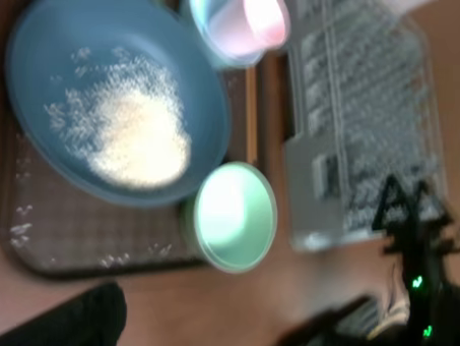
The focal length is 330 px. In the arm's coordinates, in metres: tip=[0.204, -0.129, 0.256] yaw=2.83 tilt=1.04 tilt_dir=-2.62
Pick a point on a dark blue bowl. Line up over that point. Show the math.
Dark blue bowl: pixel (65, 25)
Going straight down, the gripper lands at: (32, 272)
Error right in the image ≈ -0.012 m (as if seen from straight overhead; perspective puts the point's pixel right of the landing spot)
Error up in the image ≈ 0.211 m
Image right, in the arm's axes = (cos(yaw), sin(yaw)) = (cos(2.83), sin(2.83)) = (-0.952, 0.307)
Image up, in the arm's axes = (-sin(yaw), cos(yaw)) = (-0.307, -0.952)
Move = error right · image right + error up · image up = -0.012 · (-0.952, 0.307) + 0.211 · (-0.307, -0.952) = (-0.053, -0.205) m
Goal = tip + move = (0.204, -0.129) + (-0.053, -0.205) = (0.151, -0.334) m
Length of the move = √((-0.053)² + (-0.205)²) = 0.212 m
Lined up to begin with (within 0.02 m)? 0.212 ≥ 0.02, so no
